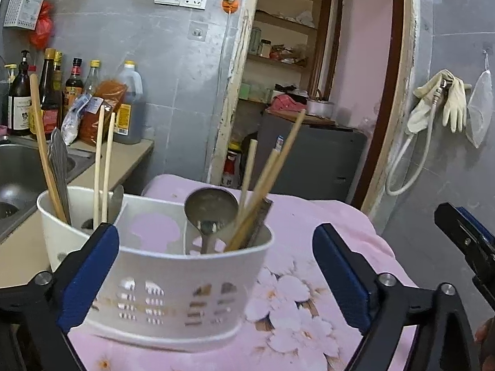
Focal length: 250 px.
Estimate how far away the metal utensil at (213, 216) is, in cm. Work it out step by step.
Physical size ≈ 4.0 cm
Edges: (193, 225), (238, 206)
Size in pixels = √((238 - 193)² + (225 - 206)²) = 49 px
Distance = focal length · physical size / size in pixels = 250 · 4.0 / 49 = 20.4 cm
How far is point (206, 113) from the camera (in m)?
0.82
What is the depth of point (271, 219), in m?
0.46
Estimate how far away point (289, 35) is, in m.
1.98
